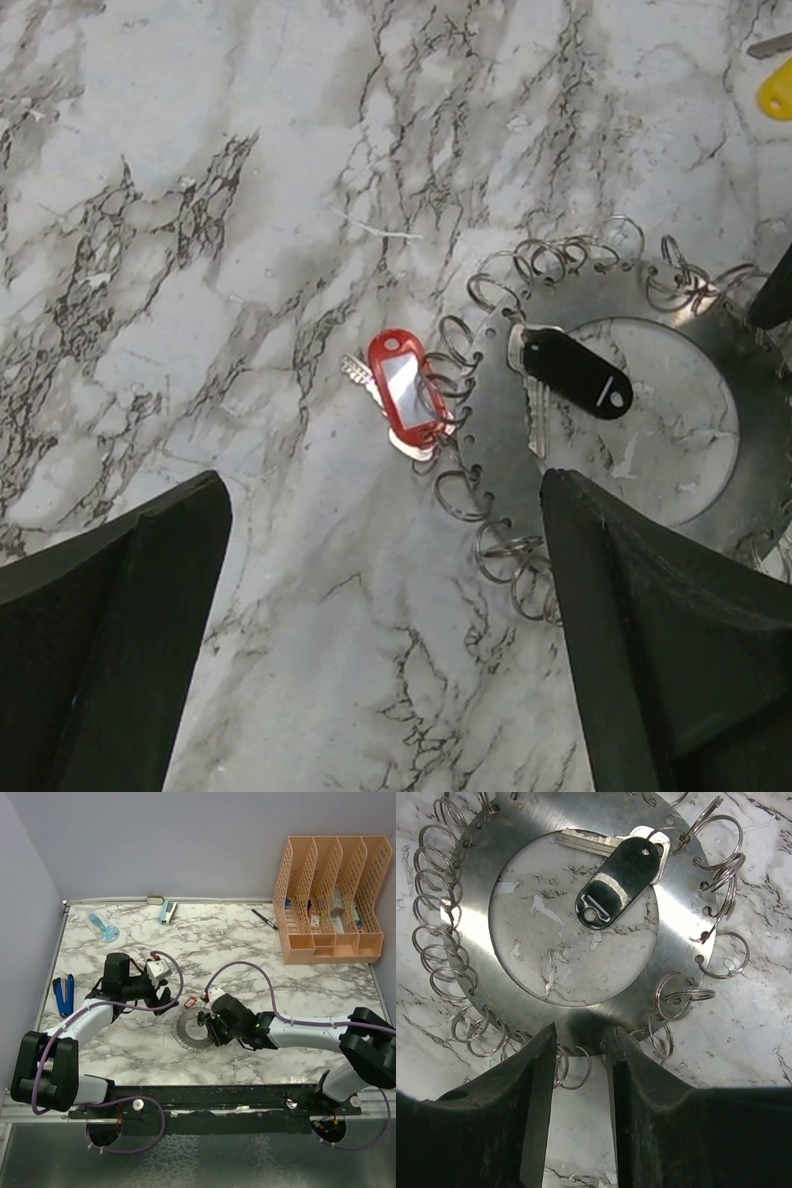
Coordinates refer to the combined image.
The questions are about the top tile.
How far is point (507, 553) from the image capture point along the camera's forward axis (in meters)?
0.238

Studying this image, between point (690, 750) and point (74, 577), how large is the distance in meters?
0.079

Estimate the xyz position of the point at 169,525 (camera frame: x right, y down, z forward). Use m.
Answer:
(-0.039, 0.022, 0.113)

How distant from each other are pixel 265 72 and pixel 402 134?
0.070 meters

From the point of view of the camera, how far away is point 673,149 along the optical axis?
28.6 cm

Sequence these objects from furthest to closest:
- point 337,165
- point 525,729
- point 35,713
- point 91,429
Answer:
point 337,165
point 91,429
point 525,729
point 35,713

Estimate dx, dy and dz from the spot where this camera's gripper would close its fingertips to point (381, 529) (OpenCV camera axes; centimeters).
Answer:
(-0.3, 2.9, 9.1)

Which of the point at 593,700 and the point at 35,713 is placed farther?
the point at 593,700

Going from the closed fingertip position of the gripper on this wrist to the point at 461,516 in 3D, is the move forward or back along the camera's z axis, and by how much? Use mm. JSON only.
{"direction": "forward", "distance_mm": 91}

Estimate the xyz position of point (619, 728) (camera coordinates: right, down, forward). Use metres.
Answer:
(0.034, 0.050, 0.096)

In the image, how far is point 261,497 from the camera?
0.243 meters

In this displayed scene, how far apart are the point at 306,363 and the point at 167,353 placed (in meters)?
0.055

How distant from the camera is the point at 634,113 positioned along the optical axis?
291 mm

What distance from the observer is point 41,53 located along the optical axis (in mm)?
298

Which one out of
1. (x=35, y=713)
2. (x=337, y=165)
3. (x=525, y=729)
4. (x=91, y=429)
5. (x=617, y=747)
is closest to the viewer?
(x=35, y=713)

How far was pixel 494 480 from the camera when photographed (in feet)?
0.802

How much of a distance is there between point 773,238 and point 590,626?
23.5 cm

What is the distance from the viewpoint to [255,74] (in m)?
0.295

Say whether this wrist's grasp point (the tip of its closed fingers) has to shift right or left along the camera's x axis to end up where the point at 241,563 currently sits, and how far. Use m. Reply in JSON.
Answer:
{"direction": "left", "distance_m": 0.054}

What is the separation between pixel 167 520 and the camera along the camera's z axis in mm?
113

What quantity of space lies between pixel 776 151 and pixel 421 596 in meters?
0.252

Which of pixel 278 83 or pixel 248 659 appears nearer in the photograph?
pixel 248 659

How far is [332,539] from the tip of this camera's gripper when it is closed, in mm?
98

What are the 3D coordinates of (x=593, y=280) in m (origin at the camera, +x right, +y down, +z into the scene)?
(0.082, -0.048, 0.267)

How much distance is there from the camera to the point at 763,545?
0.237m

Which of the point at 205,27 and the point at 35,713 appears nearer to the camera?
the point at 35,713

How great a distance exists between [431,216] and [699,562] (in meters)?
0.214
